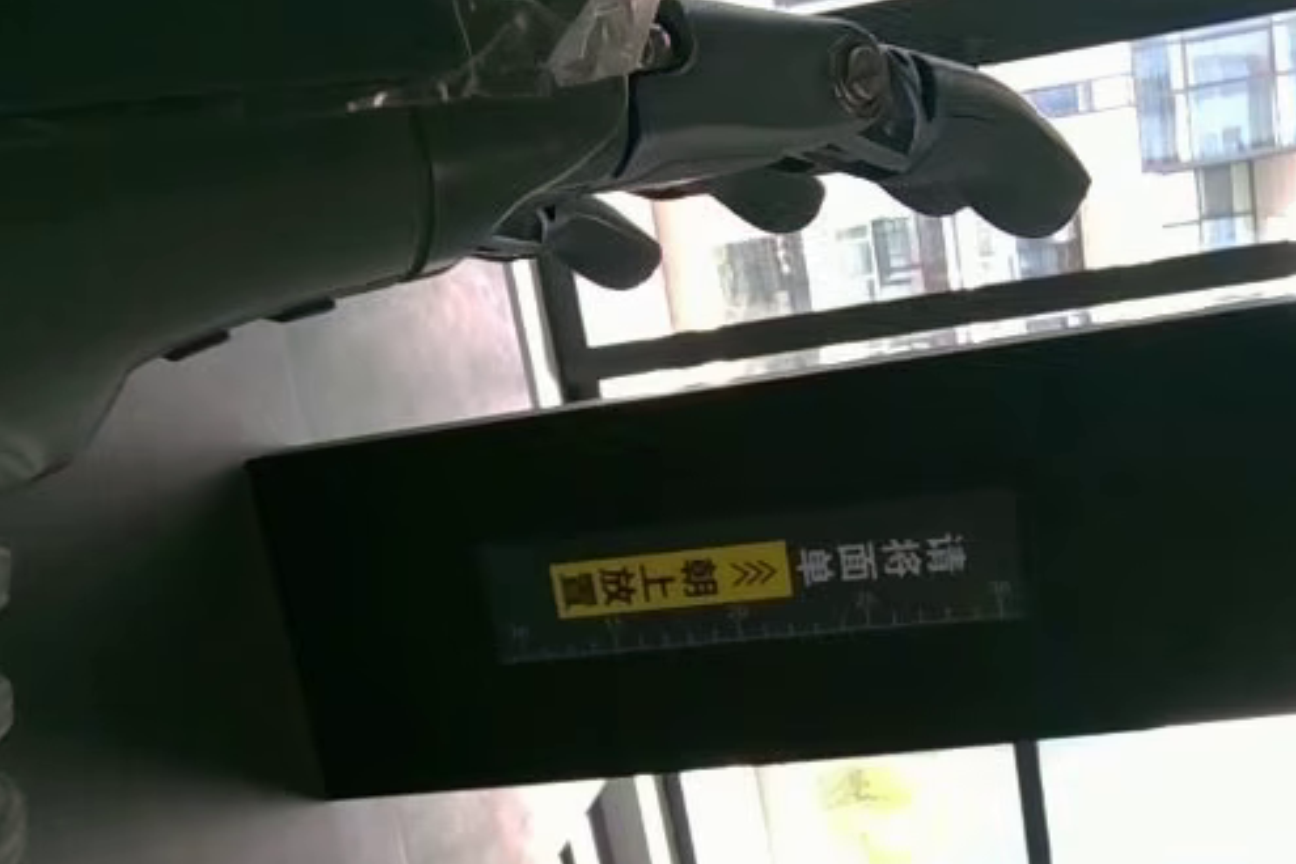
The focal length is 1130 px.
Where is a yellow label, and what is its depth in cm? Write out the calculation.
Pixel: (784, 587)
Edges: (554, 592), (788, 569)
Span in pixels = sqrt((788 - 554)^2 + (592 - 569)^2) = 235 px
True span: about 8.2 cm
Distance from the camera = focal length * true span / span in pixels = 1130 * 8.2 / 235 = 39.4 cm
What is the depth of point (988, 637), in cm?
37.1
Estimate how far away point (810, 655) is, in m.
0.382
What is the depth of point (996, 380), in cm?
35.6
